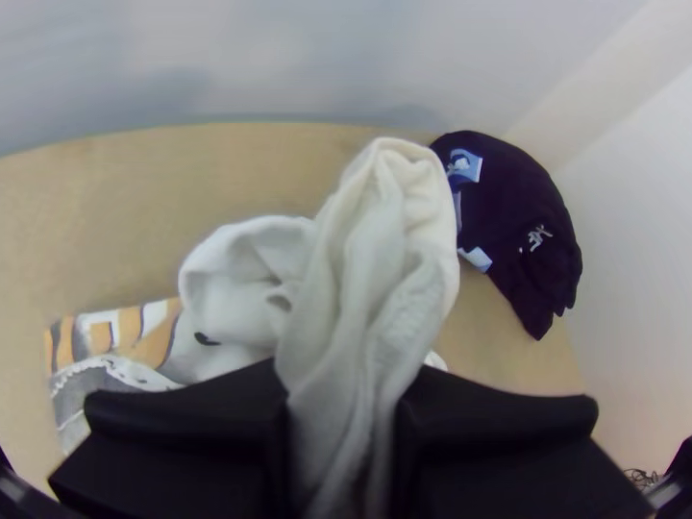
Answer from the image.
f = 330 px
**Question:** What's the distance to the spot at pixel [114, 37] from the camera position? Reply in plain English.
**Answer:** Roughly 7 inches from the viewpoint.

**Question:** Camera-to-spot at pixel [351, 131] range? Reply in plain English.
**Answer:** Approximately 16 inches.

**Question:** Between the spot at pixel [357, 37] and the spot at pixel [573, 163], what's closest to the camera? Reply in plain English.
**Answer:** The spot at pixel [357, 37], by the look of it.

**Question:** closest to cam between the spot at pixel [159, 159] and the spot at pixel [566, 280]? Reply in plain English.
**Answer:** The spot at pixel [159, 159] is in front.

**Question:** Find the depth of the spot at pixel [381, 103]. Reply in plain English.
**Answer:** That's 19 inches.

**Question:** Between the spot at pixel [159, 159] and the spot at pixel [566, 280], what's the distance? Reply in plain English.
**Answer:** Looks like 20 inches.

